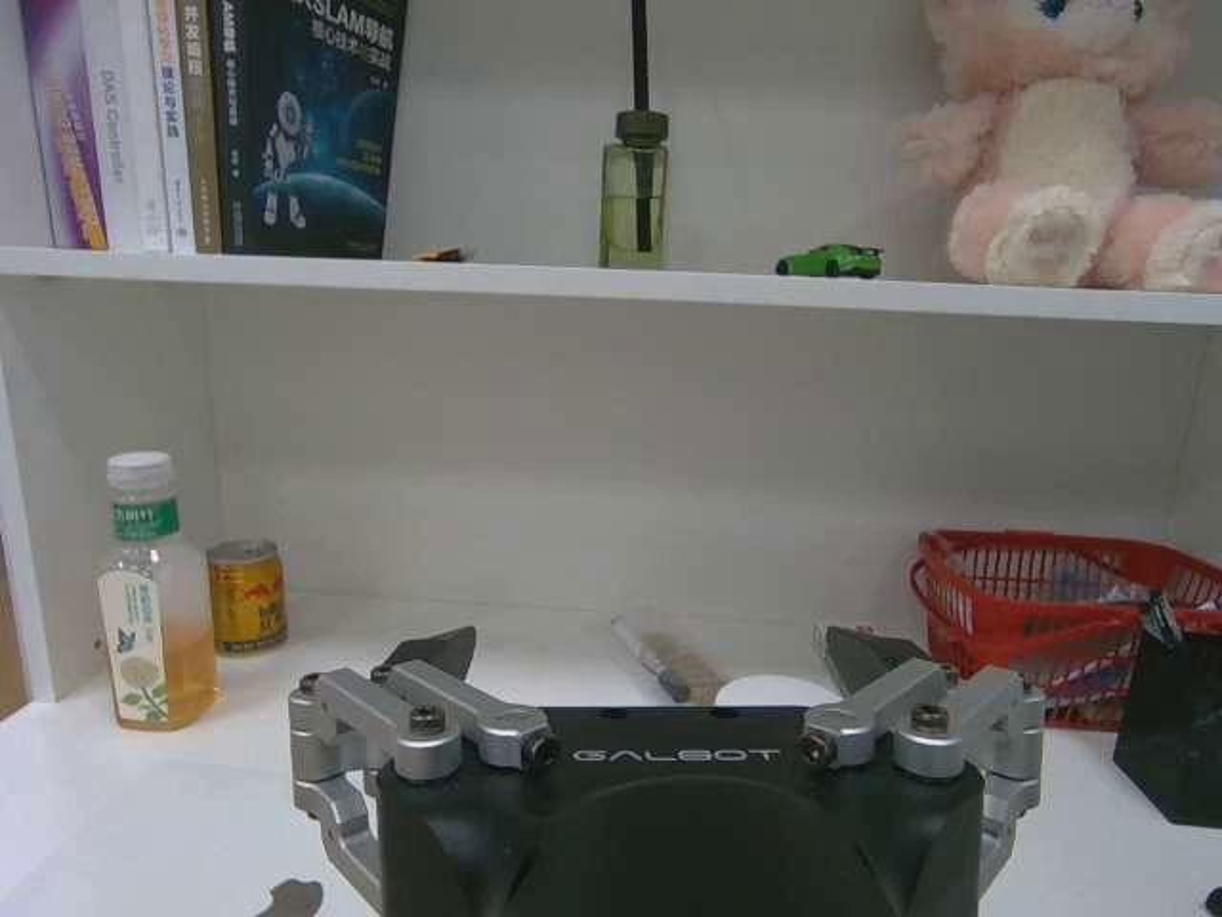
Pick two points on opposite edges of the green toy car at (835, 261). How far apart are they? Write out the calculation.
True size ~ 7.8 cm
Edges: (778, 261), (883, 261)
Size in pixels = 883 - 778 = 105 px
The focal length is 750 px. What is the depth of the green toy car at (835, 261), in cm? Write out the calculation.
Distance from the camera = focal length * true size / size in pixels = 750 * 7.8 / 105 = 55.7 cm
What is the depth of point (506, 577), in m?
0.791
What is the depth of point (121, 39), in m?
0.516
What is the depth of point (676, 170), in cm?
68.5
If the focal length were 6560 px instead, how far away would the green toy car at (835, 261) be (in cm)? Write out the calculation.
Distance from the camera = focal length * true size / size in pixels = 6560 * 7.8 / 105 = 487.3 cm
